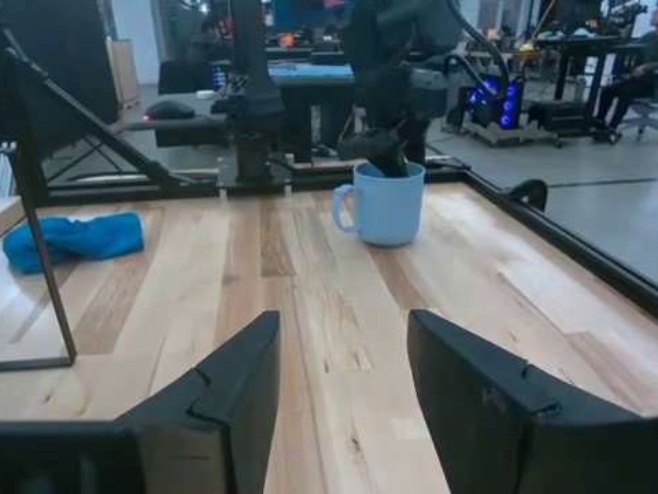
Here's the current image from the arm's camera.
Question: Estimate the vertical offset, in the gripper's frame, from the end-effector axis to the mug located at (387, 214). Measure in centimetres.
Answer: down by 9.3

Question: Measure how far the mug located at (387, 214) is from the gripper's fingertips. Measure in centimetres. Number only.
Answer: 43.5

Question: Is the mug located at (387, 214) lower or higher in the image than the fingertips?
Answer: higher

